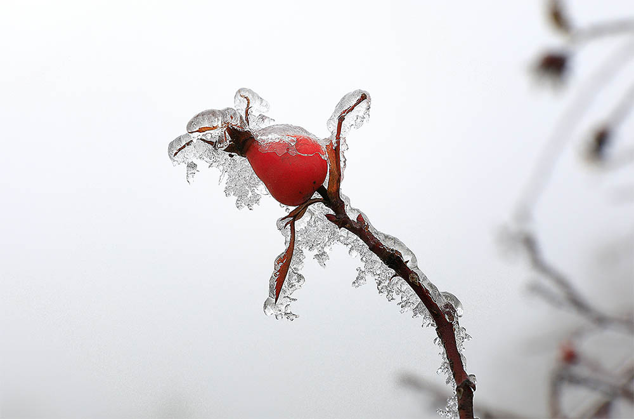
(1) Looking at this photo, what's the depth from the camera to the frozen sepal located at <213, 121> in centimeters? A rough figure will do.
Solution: 18 cm
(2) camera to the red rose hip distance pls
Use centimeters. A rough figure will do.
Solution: 17 cm
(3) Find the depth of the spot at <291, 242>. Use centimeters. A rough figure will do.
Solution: 18 cm
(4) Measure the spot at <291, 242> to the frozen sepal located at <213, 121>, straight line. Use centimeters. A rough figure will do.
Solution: 3 cm
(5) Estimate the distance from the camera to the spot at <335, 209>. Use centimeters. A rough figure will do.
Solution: 18 cm
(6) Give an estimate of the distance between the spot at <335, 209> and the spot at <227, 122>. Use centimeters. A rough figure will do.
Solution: 3 cm
